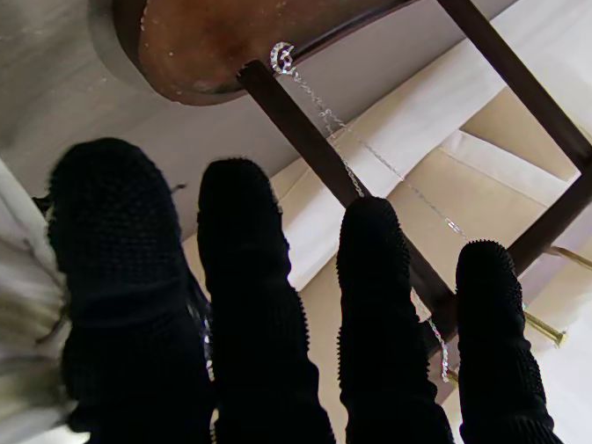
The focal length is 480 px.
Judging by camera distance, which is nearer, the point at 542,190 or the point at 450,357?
the point at 450,357

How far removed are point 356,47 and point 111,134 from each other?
0.629 feet

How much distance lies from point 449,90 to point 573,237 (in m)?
0.275

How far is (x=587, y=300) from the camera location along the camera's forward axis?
1.470 ft

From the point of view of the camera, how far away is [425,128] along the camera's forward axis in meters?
0.473

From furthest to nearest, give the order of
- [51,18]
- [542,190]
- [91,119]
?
1. [542,190]
2. [91,119]
3. [51,18]

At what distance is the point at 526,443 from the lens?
99mm

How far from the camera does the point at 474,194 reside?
1.557ft

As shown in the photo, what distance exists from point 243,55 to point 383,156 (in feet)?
0.884

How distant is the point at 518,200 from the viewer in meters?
0.472

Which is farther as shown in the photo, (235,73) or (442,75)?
(442,75)

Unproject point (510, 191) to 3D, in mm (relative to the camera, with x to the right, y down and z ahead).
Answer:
(223, -32, 474)

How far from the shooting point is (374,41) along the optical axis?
358 mm

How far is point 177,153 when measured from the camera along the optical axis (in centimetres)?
29.5

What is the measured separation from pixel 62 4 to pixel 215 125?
0.143 meters

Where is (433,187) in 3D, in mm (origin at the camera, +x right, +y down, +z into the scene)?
(142, -35, 478)

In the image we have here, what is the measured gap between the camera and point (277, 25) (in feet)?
0.734

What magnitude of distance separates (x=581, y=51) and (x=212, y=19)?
19.36 inches

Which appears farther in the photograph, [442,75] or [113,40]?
[442,75]

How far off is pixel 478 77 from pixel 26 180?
16.26 inches

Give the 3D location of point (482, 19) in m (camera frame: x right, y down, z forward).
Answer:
(0.109, -0.118, 0.268)

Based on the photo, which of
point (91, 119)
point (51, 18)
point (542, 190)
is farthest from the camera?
point (542, 190)

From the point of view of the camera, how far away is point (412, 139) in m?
0.469
